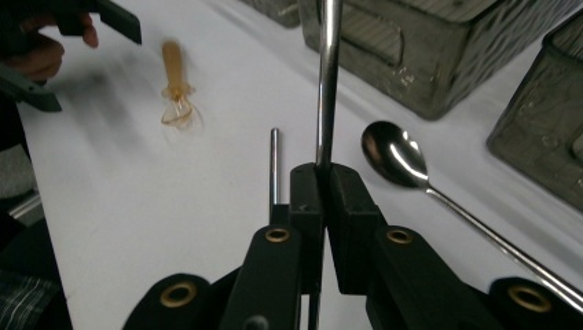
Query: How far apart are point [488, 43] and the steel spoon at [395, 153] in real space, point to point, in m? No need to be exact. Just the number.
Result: 0.08
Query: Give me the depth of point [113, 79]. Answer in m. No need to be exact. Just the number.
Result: 0.32
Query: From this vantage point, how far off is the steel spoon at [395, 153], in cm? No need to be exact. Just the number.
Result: 19
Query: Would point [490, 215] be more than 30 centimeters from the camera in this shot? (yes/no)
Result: no
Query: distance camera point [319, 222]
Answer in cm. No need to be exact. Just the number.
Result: 7
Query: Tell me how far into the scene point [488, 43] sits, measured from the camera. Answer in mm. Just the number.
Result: 178
